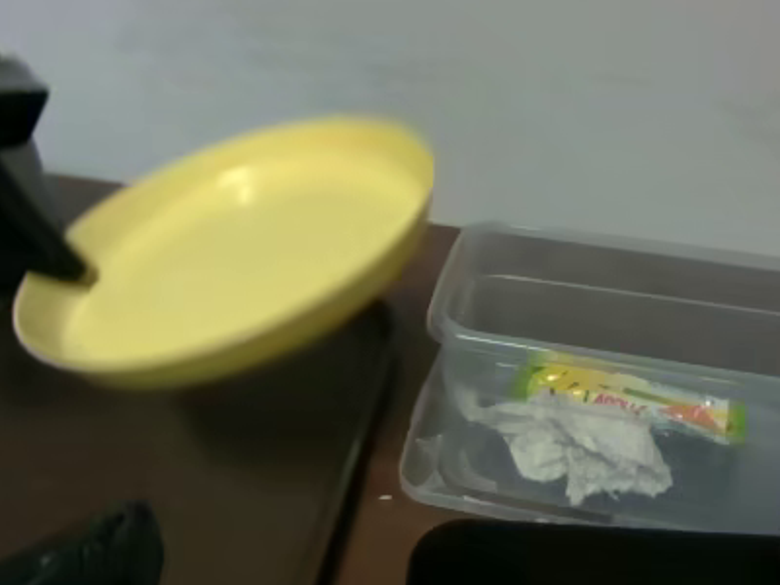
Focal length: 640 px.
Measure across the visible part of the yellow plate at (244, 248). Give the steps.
Actual size ≈ 18.5 cm
Edge pixels: (19, 339), (432, 179)
Size in the image = sqrt((432 - 19)^2 + (339 - 179)^2) = 443 px
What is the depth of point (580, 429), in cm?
31.8
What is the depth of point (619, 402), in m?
0.340
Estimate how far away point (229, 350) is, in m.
0.233
